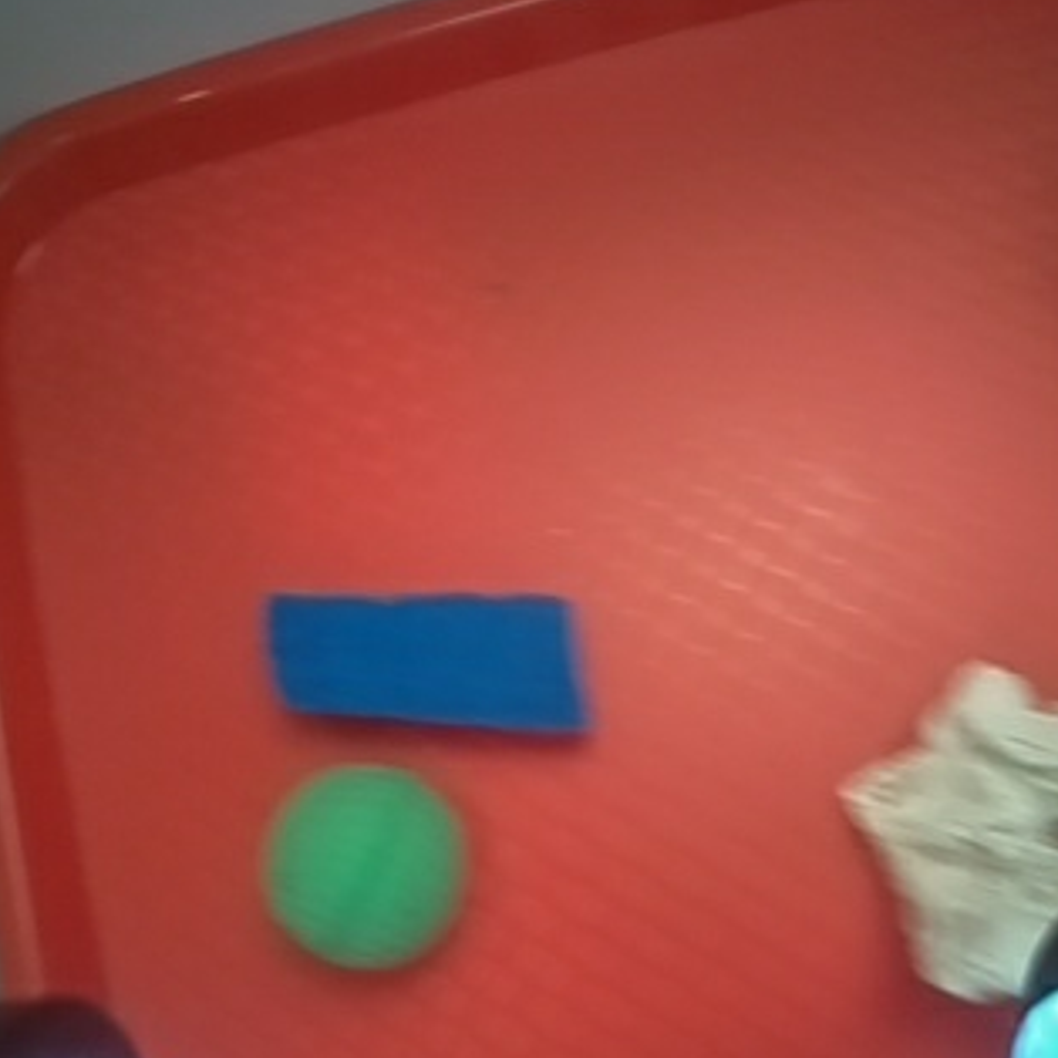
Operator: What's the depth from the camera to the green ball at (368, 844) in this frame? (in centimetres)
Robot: about 21.3 centimetres
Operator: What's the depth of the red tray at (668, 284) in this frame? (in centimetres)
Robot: about 27.1 centimetres
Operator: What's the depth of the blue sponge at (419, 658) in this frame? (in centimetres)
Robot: about 25.0 centimetres
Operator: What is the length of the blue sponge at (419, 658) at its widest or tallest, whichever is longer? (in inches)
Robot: about 2.7 inches
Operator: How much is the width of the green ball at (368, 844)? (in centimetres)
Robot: about 3.7 centimetres
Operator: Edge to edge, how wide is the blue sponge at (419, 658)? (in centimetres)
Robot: about 2.8 centimetres
